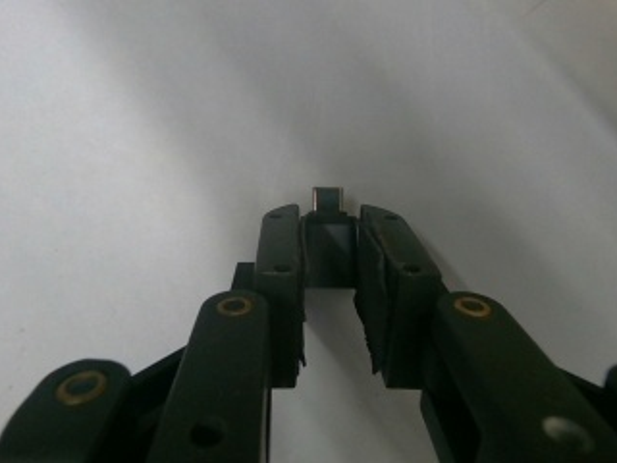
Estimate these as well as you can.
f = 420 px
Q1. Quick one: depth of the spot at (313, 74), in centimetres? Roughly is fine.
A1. about 13 centimetres

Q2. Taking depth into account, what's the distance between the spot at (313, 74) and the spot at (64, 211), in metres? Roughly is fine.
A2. about 0.08 metres

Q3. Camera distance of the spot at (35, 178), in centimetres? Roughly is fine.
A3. about 12 centimetres

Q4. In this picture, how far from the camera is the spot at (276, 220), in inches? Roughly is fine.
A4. about 4 inches

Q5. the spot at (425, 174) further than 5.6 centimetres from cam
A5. yes

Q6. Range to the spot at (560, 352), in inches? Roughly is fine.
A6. about 5 inches

